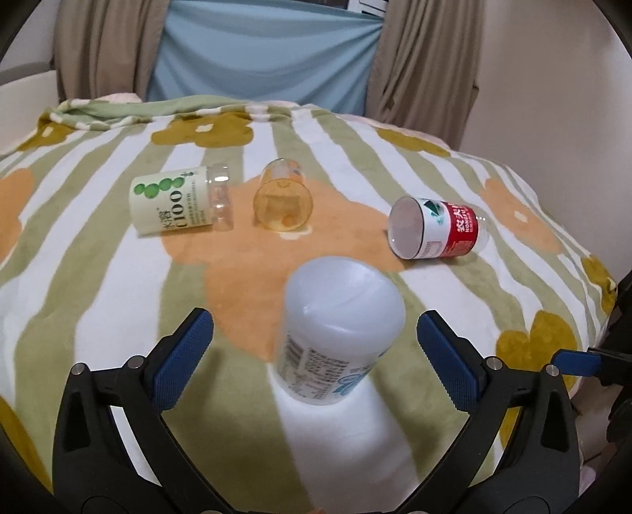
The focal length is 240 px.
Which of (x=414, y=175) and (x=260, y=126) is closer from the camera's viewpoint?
(x=414, y=175)

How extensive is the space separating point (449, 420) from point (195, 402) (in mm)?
156

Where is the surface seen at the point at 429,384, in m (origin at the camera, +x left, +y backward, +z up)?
(-0.078, -0.137, -0.092)

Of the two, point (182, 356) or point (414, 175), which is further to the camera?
point (414, 175)

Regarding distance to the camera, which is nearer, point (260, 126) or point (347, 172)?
point (347, 172)

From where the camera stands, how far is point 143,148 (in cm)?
39.3

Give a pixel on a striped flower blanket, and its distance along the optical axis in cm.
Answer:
[119, 276], 16.1 cm

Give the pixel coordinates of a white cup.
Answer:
[340, 328]

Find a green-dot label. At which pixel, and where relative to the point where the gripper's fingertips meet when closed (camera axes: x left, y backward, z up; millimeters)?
(178, 201), offset (122, -60, 77)

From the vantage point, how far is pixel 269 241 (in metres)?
0.235

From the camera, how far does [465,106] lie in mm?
1026

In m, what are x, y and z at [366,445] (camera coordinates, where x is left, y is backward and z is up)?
(-0.028, -0.104, -0.110)

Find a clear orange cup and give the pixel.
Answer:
[283, 197]

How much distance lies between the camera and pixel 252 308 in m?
0.173

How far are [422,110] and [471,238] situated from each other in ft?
3.917

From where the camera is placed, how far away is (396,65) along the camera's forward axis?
0.890 metres

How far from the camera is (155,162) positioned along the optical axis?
361 mm

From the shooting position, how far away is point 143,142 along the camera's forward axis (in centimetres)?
41.4

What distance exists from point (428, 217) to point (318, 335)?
0.570ft

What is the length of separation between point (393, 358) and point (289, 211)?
163 mm

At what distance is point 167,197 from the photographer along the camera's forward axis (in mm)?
186
